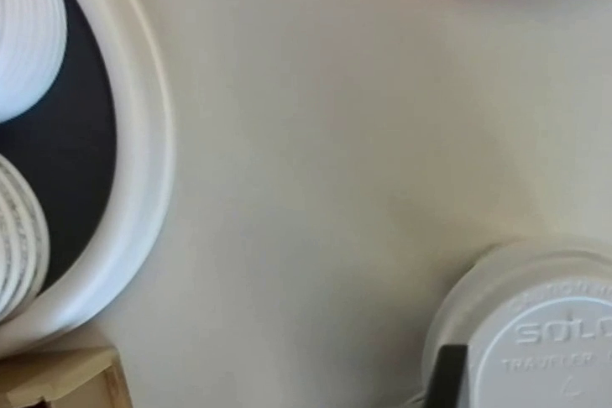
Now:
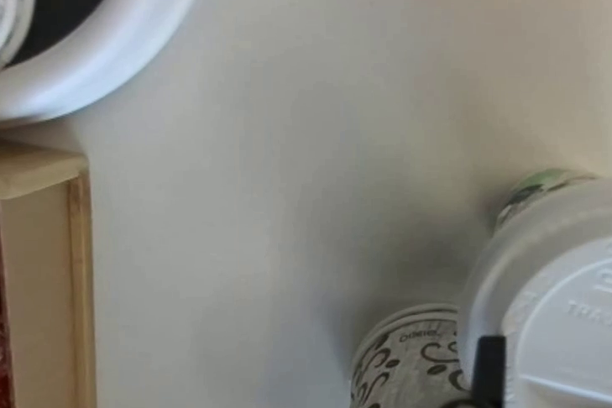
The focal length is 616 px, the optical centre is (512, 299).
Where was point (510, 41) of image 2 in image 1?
[429, 153]
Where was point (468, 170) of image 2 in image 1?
[427, 267]
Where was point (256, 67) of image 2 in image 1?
[232, 235]
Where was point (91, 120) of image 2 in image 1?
[113, 316]
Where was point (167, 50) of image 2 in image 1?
[159, 243]
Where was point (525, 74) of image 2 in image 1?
[450, 175]
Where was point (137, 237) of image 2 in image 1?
[170, 401]
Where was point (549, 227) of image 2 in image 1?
[470, 300]
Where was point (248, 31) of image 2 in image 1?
[219, 209]
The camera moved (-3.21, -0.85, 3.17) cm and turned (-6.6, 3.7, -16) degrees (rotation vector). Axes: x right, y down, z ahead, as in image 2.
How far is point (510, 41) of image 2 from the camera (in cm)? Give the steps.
Match in image 1: (429, 153)
Lens distortion: small
Corrected for the turn = (429, 153) rotated by (6.6, -3.7, 16) degrees = (441, 51)
Shift in x = 441 - 510 = -69 px
Pixels from centre = 441 - 512 = -71 px
Depth = (focal length * move right - pixels from centre * move ahead) / shift = (616 * (-3.21) - (-71) * 3.17) / (-69) = (-1977.36 - (-225.07)) / (-69) = -1752.29 / (-69) = 25.4 cm
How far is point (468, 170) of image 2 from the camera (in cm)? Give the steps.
Match in image 1: (427, 267)
Lens distortion: small
Corrected for the turn = (427, 267) rotated by (6.6, -3.7, 16) degrees = (407, 167)
Shift in x = 407 - 468 = -61 px
Pixels from centre = 407 - 512 = -105 px
Depth = (focal length * move right - pixels from centre * move ahead) / shift = (616 * (-3.21) - (-105) * 3.17) / (-61) = (-1977.36 - (-332.85)) / (-61) = -1644.51 / (-61) = 27.0 cm
